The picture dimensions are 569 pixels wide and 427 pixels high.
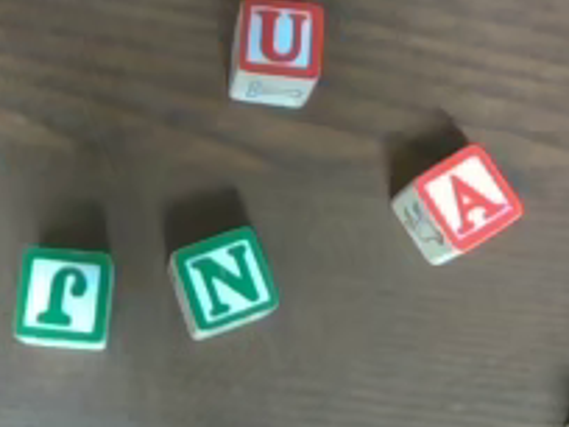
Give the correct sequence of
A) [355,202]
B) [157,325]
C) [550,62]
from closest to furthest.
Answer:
[157,325]
[355,202]
[550,62]

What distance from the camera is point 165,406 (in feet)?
1.066

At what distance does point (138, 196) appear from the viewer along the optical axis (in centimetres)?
33.9

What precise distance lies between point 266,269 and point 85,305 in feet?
0.203

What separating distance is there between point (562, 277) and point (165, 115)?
162 millimetres

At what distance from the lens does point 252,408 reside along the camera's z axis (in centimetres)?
33.0

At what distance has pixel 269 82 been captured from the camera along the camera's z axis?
33.3 cm

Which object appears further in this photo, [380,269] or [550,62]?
[550,62]

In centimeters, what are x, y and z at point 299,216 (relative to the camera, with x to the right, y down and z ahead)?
(0.5, 0.1, 34.8)

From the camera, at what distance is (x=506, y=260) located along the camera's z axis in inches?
14.04

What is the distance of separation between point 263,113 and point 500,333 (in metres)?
0.121

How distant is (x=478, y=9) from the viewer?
14.92 inches

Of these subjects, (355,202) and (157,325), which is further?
(355,202)

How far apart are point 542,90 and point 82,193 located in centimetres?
18.8

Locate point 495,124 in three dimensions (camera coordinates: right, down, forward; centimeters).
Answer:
(8.2, -3.6, 36.9)

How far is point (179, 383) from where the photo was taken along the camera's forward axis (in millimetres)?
327

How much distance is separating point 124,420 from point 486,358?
134 mm

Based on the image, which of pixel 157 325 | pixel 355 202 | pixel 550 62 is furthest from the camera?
pixel 550 62

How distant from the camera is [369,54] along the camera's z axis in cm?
36.7

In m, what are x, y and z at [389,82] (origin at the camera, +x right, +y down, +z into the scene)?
(0.040, -0.053, 0.365)

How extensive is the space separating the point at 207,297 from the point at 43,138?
9.3 cm

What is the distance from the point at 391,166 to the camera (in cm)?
35.8
